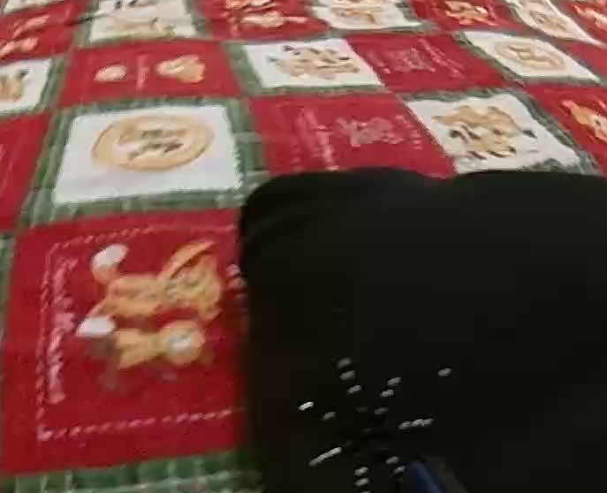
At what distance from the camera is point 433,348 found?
131mm

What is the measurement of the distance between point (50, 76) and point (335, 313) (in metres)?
0.235

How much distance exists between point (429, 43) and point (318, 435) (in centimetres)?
30.4

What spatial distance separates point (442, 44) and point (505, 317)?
0.887 ft

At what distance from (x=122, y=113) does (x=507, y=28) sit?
310 millimetres

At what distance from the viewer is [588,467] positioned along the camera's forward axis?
11.2 cm

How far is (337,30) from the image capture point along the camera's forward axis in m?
0.361

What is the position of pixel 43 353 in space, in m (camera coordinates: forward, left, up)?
(0.139, 0.074, -0.030)

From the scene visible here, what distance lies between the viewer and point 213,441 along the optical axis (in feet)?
0.418

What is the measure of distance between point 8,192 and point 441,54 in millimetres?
275

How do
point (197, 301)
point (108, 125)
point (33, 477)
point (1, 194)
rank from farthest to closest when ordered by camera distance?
point (108, 125), point (1, 194), point (197, 301), point (33, 477)

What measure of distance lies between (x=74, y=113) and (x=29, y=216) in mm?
81

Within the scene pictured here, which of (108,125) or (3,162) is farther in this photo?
(108,125)

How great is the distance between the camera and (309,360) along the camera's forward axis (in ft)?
0.436

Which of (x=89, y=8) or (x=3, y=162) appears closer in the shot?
(x=3, y=162)

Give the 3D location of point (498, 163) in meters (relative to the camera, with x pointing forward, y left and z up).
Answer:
(0.237, -0.091, 0.039)

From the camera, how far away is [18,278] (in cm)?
15.8

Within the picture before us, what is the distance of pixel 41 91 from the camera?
0.260 metres

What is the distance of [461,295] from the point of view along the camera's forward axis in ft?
0.446

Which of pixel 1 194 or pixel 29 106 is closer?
pixel 1 194

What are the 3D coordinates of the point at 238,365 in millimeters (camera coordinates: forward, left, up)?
(144, 18, -32)

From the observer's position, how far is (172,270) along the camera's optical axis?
6.54 inches

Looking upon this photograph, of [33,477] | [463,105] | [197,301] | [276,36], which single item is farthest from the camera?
[276,36]
